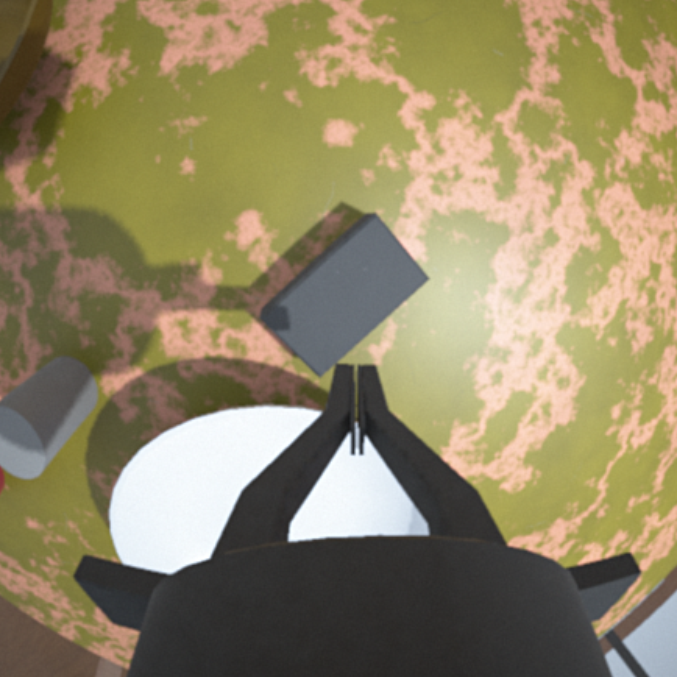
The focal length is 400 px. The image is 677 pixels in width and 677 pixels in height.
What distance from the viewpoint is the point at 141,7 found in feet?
0.43

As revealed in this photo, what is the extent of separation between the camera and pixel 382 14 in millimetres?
148

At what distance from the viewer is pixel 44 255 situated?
159mm

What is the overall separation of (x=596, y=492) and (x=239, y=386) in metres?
0.28

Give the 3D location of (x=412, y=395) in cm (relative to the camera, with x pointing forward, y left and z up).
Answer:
(20.7, -3.9, -3.0)

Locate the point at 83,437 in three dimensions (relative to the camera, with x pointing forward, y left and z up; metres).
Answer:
(0.189, 0.143, -0.055)

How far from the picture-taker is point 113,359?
7.06 inches

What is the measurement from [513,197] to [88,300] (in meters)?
0.22

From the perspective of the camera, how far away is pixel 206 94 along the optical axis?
15.1 cm

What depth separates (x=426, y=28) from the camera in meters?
0.15

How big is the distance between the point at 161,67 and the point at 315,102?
76 mm

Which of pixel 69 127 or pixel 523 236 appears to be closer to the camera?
pixel 69 127

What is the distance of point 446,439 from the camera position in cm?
21.9

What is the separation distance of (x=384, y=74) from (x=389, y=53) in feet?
0.04

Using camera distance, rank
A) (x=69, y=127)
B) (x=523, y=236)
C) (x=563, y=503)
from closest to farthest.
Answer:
1. (x=69, y=127)
2. (x=523, y=236)
3. (x=563, y=503)

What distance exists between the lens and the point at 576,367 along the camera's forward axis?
0.22 m

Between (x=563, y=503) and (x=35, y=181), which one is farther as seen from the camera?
(x=563, y=503)
